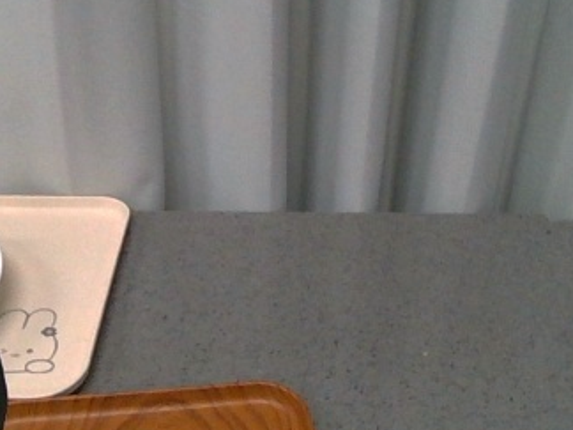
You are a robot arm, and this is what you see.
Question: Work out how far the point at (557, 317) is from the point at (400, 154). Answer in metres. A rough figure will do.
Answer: 0.23 metres.

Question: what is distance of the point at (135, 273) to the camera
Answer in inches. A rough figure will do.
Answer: 24 inches.

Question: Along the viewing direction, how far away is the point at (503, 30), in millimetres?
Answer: 635 millimetres.

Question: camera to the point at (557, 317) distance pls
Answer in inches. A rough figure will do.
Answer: 23 inches.

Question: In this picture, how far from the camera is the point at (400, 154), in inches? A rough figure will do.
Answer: 28 inches.

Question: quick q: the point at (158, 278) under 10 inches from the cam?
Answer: No.

